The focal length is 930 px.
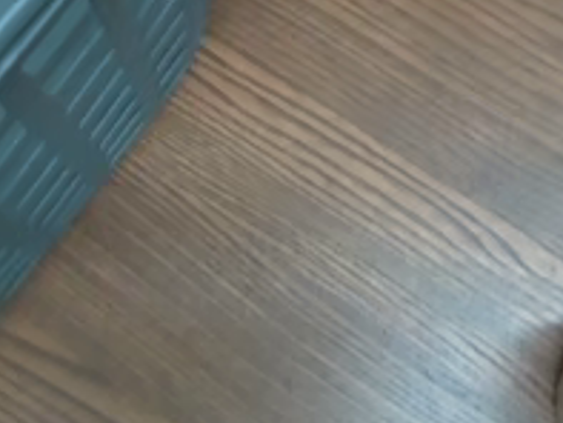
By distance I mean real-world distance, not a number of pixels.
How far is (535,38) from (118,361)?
24.8 cm

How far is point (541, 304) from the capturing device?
16.91 inches

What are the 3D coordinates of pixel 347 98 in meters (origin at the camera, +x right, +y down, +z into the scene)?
(0.030, -0.054, 0.445)

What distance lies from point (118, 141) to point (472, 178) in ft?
0.54

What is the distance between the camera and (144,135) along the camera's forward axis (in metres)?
0.44

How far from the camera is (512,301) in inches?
16.92

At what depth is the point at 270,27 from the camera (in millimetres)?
451

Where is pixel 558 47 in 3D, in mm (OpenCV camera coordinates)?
(129, -78, 448)

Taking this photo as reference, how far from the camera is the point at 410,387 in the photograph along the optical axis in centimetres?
42.4

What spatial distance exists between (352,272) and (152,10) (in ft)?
0.57

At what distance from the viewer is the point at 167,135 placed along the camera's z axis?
443mm

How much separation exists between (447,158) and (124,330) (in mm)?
170

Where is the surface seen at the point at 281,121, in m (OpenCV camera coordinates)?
(-0.001, -0.043, 0.444)

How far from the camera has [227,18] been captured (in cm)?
45.2

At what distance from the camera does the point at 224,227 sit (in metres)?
0.44

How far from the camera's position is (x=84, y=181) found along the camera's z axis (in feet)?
1.26

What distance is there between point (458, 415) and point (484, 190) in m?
0.10

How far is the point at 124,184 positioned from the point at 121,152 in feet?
0.10
